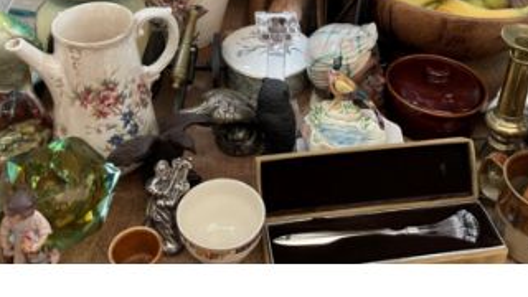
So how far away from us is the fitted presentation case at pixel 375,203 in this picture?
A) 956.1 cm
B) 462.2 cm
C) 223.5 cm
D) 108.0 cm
D)
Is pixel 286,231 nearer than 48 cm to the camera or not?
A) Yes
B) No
B)
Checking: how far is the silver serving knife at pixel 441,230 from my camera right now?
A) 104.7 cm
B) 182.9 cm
A)
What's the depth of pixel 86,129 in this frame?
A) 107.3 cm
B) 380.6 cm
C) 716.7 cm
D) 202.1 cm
A)
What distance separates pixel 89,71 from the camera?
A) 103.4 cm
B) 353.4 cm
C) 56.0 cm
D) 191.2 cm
A)
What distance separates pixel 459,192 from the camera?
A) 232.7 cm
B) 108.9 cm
B)
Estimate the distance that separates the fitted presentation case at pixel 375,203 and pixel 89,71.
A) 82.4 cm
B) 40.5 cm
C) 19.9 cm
B)
